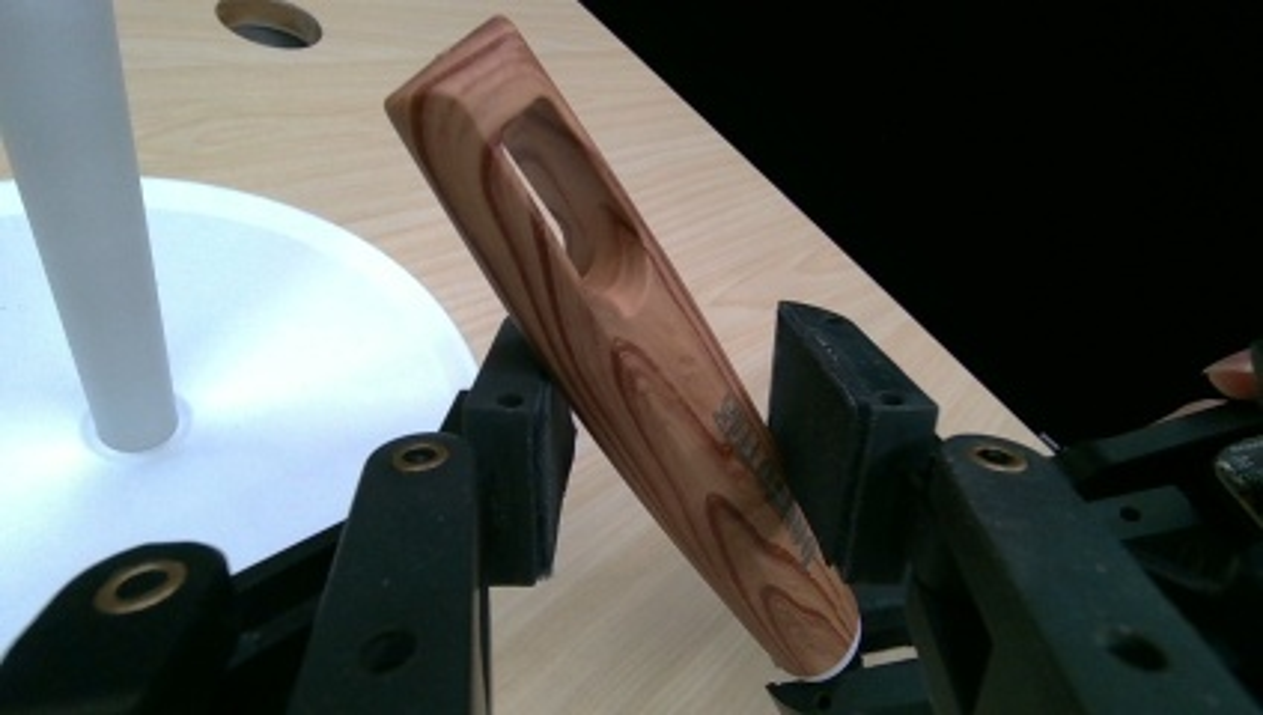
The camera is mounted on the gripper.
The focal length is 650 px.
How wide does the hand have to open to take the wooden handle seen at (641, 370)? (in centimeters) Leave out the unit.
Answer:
2.2
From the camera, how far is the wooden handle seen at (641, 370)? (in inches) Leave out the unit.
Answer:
3.4
